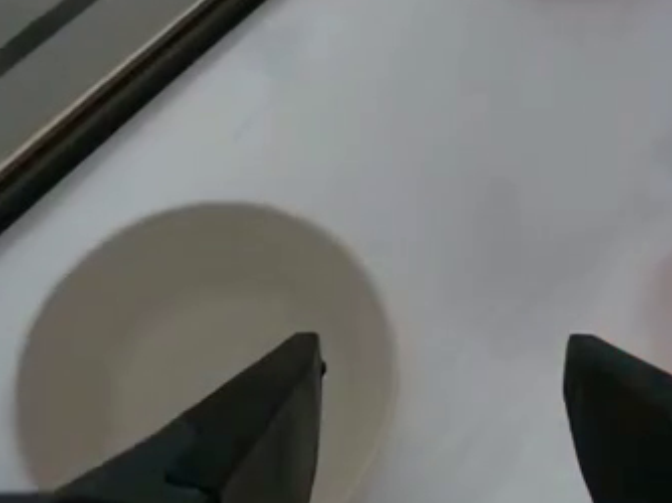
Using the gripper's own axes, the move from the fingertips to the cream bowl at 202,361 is 12.1 centimetres left, 12.6 centimetres down and 22.7 centimetres forward.
